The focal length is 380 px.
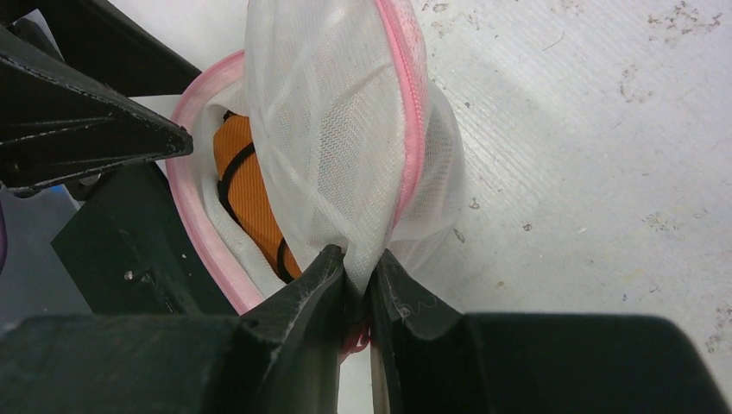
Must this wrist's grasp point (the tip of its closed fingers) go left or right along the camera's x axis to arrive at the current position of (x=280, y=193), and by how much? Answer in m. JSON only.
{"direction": "left", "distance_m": 0.031}

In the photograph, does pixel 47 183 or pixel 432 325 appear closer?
pixel 432 325

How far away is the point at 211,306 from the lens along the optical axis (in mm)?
312

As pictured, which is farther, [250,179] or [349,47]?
[250,179]

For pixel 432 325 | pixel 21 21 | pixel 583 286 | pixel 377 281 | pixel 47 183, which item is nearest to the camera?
pixel 432 325

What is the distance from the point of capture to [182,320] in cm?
3.4

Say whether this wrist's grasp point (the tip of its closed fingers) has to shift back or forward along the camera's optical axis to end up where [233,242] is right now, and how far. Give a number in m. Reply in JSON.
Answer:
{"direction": "forward", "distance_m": 0.063}

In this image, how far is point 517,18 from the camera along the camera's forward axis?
0.849ft

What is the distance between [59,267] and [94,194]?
0.082 meters

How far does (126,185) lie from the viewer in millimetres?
343

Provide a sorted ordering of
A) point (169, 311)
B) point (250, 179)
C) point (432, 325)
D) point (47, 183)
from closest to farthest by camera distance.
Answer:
point (432, 325) < point (47, 183) < point (250, 179) < point (169, 311)

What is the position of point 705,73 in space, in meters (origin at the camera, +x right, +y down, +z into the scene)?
(0.210, -0.082, 0.228)

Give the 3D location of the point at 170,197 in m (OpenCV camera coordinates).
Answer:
(-0.171, -0.008, 0.331)

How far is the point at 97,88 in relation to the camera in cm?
16.5

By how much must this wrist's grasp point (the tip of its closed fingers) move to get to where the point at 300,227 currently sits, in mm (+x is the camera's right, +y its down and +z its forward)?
(-22, -10, 0)

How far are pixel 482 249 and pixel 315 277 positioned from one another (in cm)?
18.1

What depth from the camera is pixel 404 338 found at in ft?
0.199

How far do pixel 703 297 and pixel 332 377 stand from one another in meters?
0.241

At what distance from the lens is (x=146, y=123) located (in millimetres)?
177

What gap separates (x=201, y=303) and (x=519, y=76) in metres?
0.304

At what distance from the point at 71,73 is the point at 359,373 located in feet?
0.816

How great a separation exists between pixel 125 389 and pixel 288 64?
0.424 ft

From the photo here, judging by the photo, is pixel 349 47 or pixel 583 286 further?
pixel 583 286

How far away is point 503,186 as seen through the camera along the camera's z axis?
0.840 ft

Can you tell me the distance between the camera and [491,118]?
0.854ft

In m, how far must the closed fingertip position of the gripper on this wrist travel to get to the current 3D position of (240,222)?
0.100

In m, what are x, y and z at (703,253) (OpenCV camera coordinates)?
(0.205, 0.028, 0.223)
